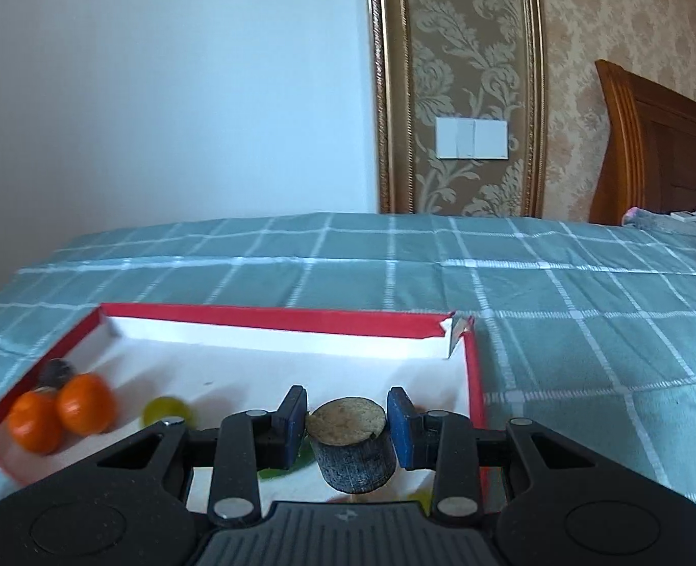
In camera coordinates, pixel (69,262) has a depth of 19 in.
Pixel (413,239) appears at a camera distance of 19 in.
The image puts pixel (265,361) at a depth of 11 in.
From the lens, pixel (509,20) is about 25 in away.
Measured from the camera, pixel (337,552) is 2 in away.
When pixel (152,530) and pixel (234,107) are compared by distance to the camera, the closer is pixel (152,530).
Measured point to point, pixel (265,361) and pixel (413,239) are 11 in apart.
